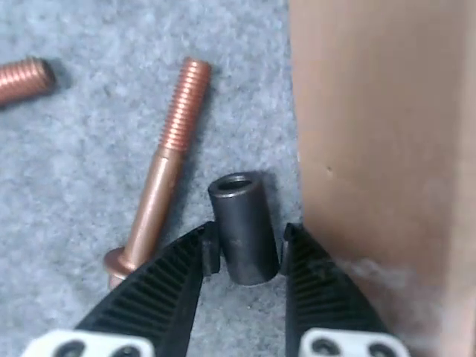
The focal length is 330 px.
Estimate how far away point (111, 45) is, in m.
0.089
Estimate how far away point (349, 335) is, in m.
0.070
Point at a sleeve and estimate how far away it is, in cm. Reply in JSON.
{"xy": [239, 212], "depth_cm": 9.7}
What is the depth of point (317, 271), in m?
0.093
